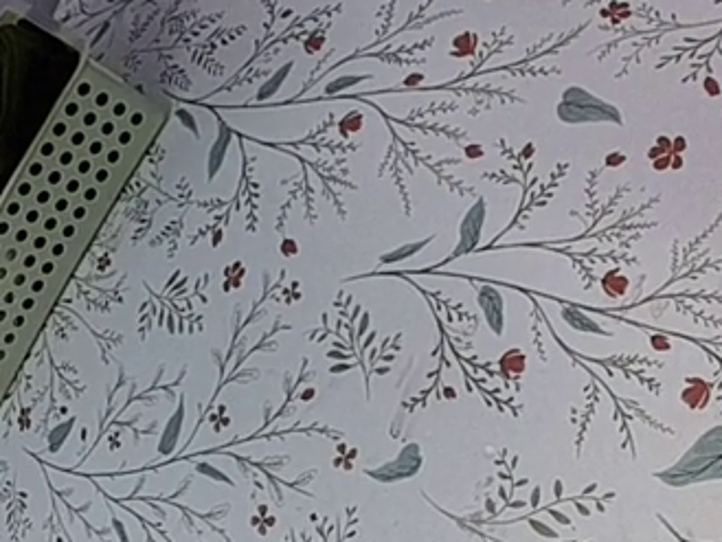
Checking: how far is point [91, 488] from my camera right now? Roughly is fine. Reply in plain English. Point [91, 488] lies at roughly 17 inches from the camera.
Checking: how far is point [534, 439] from my camera right now? Roughly is fine. Reply in plain English. Point [534, 439] lies at roughly 11 inches from the camera.
Checking: how far is point [31, 477] from my camera right now? Roughly is fine. Reply in plain English. Point [31, 477] lies at roughly 18 inches from the camera.
Checking: how far is point [652, 369] from my camera right now? Roughly is fine. Reply in plain English. Point [652, 369] lies at roughly 11 inches from the camera.
Checking: how far is point [683, 42] from my camera right now? Roughly is fine. Reply in plain English. Point [683, 42] lies at roughly 12 inches from the camera.
Checking: how far is point [492, 426] from my camera right now? Roughly is fine. Reply in plain English. Point [492, 426] lies at roughly 12 inches from the camera.
How far away from the viewer does point [279, 268] sit? Roughly is fine. Reply in plain English. The z-distance from the camera to point [279, 268] is 15 inches.
